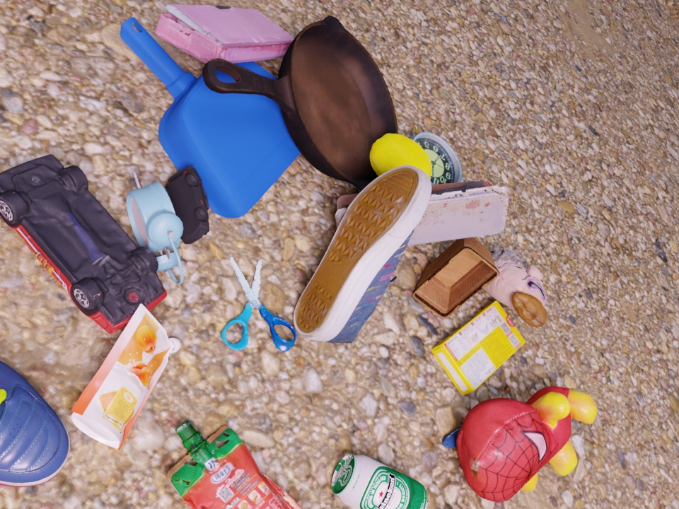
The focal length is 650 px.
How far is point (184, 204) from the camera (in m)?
0.720
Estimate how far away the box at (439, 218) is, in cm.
85.2
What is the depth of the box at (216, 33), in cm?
84.7
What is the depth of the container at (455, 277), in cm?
89.5
